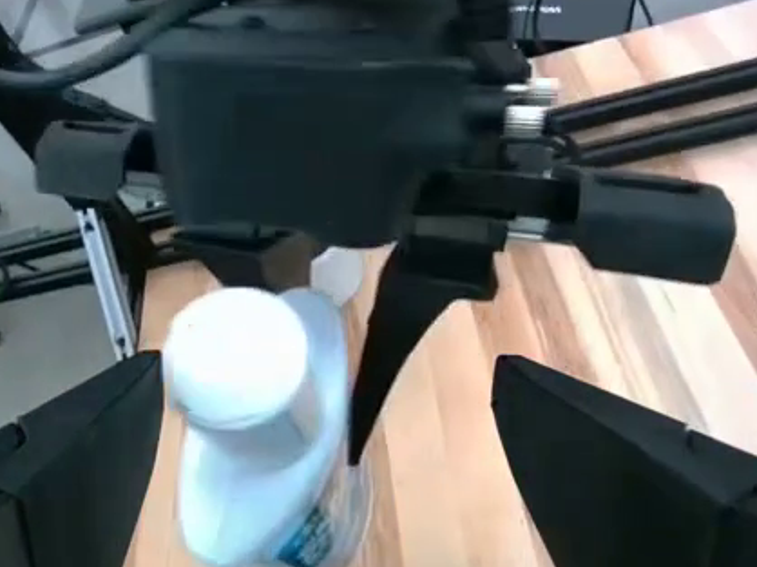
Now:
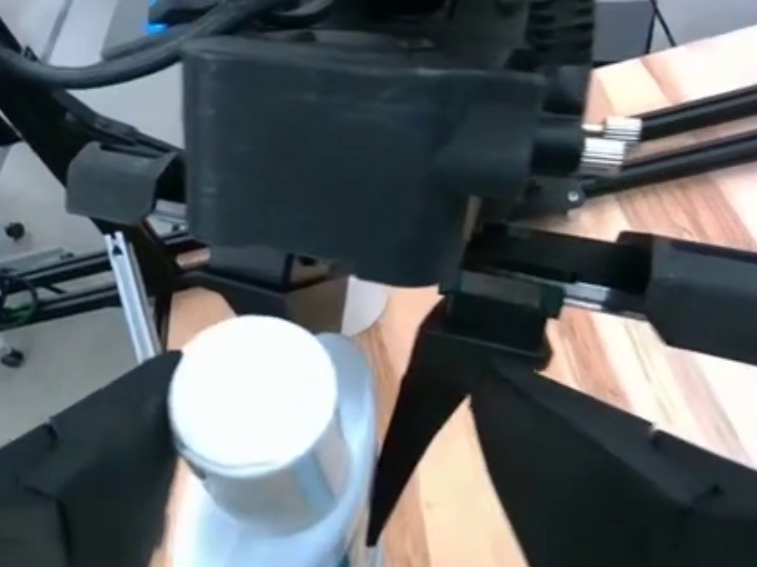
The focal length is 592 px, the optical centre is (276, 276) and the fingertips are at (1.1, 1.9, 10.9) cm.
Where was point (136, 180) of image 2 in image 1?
[105, 155]
